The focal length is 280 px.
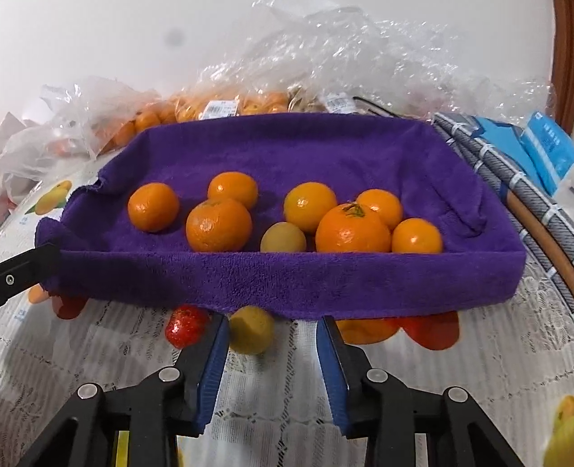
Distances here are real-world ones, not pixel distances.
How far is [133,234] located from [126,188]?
0.233 feet

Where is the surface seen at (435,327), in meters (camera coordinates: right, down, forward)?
(0.086, 0.052, 0.136)

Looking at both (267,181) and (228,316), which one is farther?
(267,181)

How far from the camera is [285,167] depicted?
0.842ft

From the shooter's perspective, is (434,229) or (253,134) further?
(253,134)

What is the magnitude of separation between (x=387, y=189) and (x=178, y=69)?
1.310 ft

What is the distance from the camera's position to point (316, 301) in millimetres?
138

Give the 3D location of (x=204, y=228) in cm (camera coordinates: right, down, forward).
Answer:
(-4.9, -0.3, 15.9)

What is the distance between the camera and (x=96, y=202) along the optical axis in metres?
0.199

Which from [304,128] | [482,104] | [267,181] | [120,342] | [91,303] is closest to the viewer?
[120,342]

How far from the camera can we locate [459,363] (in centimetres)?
11.8

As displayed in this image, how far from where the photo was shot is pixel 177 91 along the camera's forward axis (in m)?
0.405

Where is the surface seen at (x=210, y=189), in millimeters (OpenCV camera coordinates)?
(-55, -32, 195)

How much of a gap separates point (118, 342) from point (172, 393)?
9.9 centimetres

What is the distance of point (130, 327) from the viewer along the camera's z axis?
0.468ft

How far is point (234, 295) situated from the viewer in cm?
13.8

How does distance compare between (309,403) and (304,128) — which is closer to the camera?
(309,403)

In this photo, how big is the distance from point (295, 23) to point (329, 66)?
95mm

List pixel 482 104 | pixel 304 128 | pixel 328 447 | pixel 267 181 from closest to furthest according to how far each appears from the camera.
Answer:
pixel 328 447 → pixel 267 181 → pixel 304 128 → pixel 482 104

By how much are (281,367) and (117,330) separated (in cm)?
10.4

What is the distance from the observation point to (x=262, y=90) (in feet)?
1.134

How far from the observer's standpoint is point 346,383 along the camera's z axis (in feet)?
0.229

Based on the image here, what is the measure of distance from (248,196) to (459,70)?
0.417m
